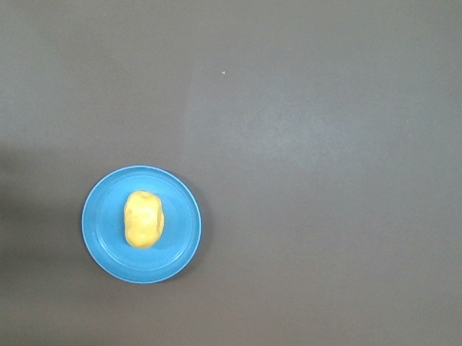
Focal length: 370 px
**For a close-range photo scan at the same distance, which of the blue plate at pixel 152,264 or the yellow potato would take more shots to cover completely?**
The blue plate

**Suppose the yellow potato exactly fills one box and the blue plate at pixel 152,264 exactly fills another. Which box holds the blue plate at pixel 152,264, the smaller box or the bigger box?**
The bigger box

